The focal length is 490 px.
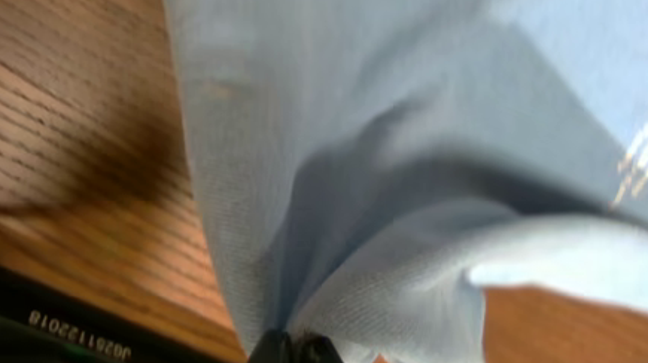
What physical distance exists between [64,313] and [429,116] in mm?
184

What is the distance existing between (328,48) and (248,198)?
0.202 feet

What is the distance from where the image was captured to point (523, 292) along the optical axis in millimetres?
260

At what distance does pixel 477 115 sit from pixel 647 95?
7.0cm

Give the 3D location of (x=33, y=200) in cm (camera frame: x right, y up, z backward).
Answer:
(-11.6, -0.7, -18.6)

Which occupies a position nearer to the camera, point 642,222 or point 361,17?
point 361,17

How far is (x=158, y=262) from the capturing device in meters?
0.212

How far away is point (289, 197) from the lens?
0.600 feet

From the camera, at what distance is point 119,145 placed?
18.1cm

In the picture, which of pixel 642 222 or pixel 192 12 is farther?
pixel 642 222

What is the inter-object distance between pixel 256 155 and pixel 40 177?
8.6 centimetres

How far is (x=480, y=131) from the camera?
0.622 feet

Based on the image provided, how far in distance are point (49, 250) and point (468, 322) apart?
0.179 m

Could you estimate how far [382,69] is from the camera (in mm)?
174

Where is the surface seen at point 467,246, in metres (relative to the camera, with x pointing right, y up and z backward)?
(0.057, -0.026, -0.196)

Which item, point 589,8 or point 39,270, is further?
point 39,270

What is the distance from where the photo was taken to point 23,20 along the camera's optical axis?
6.04 inches

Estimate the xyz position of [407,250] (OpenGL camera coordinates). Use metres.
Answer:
(0.032, -0.027, -0.192)

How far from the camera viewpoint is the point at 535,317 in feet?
0.894

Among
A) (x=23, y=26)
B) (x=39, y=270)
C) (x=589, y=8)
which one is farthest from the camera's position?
(x=39, y=270)

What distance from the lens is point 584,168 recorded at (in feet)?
0.674

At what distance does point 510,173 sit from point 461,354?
0.078 metres

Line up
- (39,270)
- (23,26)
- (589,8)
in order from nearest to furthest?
(23,26)
(589,8)
(39,270)
